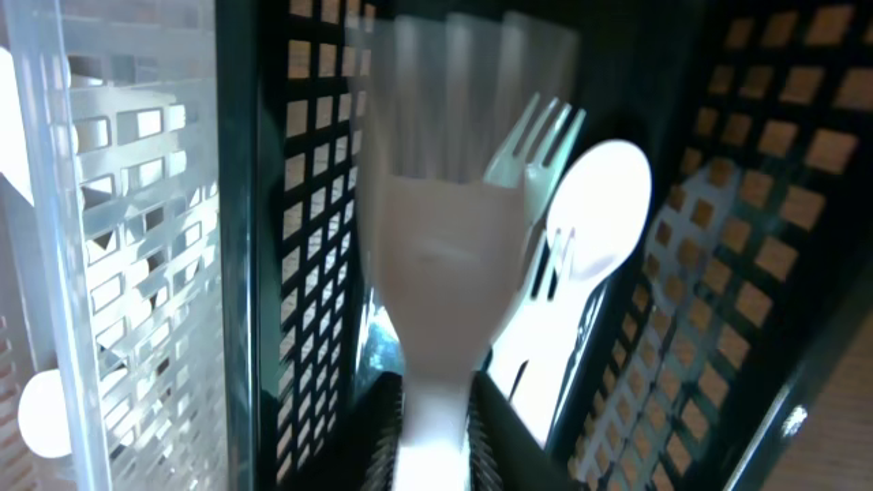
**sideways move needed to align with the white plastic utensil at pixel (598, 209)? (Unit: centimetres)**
right: 5.9 centimetres

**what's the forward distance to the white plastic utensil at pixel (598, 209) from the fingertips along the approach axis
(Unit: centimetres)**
7.8 centimetres

